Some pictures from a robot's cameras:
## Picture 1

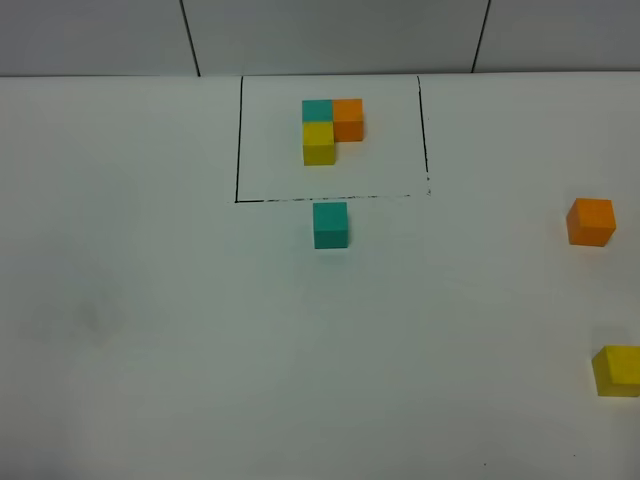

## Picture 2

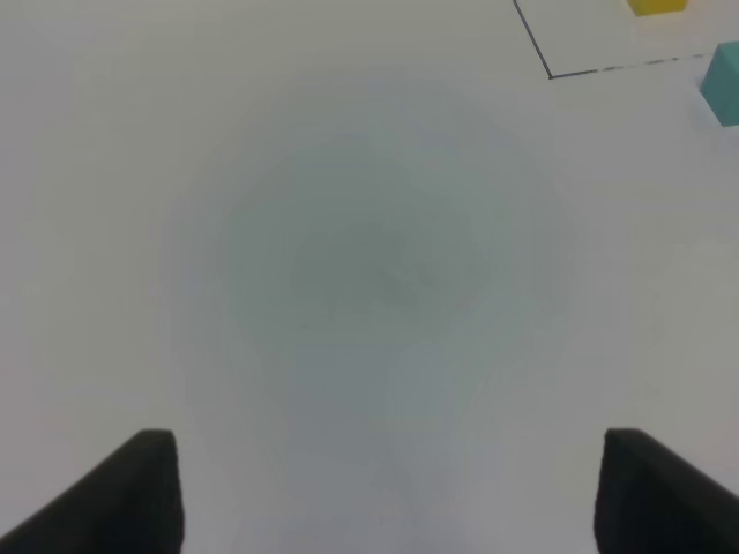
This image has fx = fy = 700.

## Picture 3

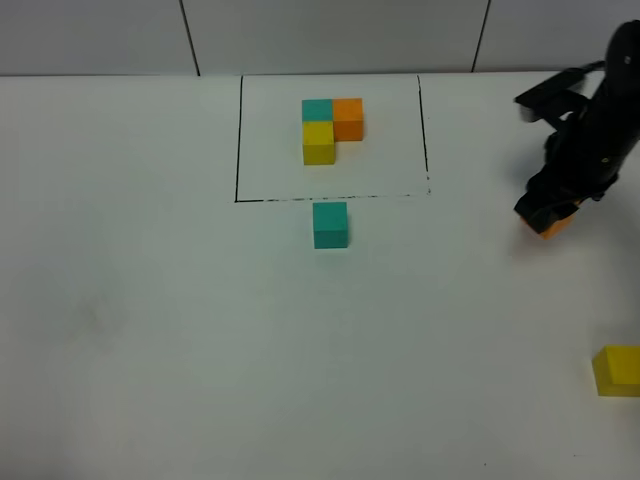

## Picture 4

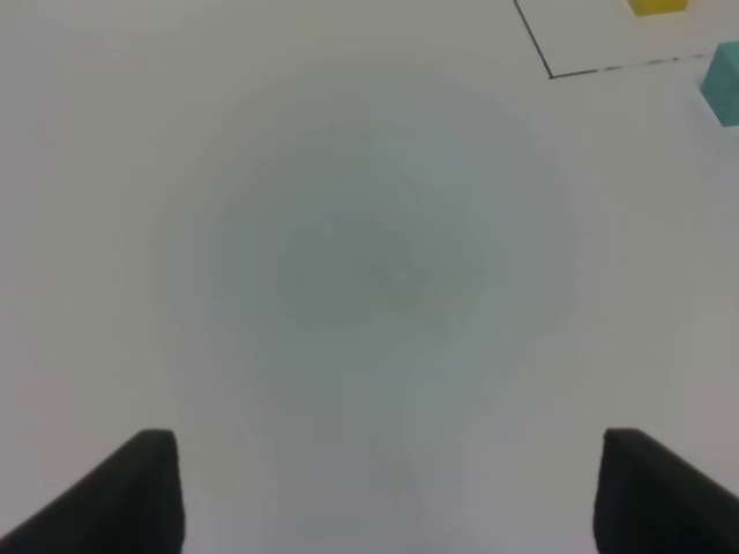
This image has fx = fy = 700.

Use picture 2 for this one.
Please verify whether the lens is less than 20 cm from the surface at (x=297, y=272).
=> no
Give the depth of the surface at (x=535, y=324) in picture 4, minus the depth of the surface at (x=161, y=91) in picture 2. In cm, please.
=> -10.8 cm
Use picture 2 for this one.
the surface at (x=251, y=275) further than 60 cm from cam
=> no
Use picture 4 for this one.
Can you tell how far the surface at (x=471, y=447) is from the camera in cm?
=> 35.6 cm
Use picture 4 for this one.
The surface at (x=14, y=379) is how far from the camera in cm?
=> 37.4 cm
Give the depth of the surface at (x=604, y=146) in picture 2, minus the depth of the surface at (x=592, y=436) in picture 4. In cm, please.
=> 11.9 cm
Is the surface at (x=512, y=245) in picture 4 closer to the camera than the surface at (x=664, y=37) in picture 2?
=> yes
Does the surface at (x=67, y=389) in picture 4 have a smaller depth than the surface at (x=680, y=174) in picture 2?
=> yes
